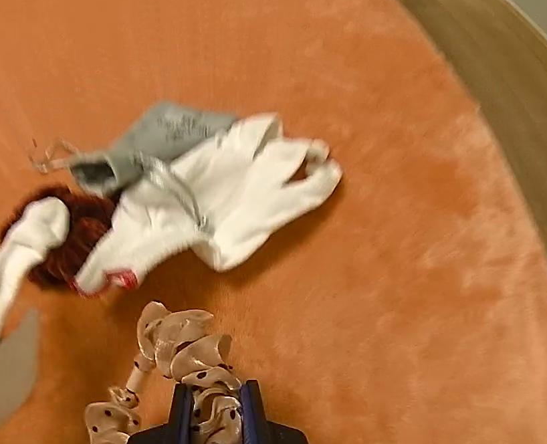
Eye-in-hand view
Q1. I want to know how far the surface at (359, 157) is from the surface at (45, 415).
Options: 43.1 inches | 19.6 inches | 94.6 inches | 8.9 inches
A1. 8.9 inches

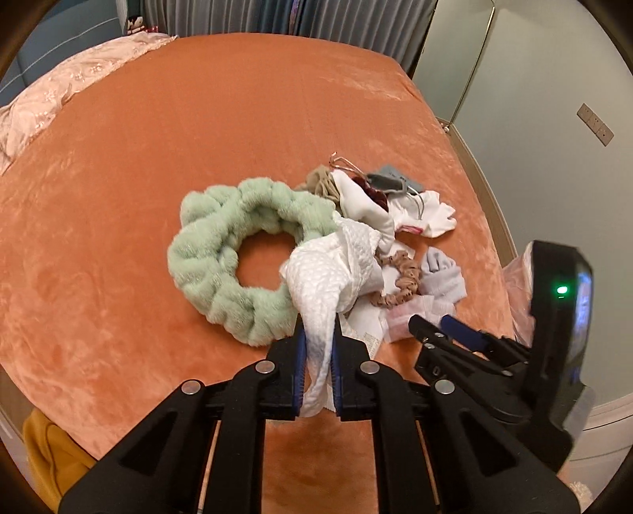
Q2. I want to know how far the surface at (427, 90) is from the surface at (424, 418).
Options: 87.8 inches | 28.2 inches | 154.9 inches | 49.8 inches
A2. 87.8 inches

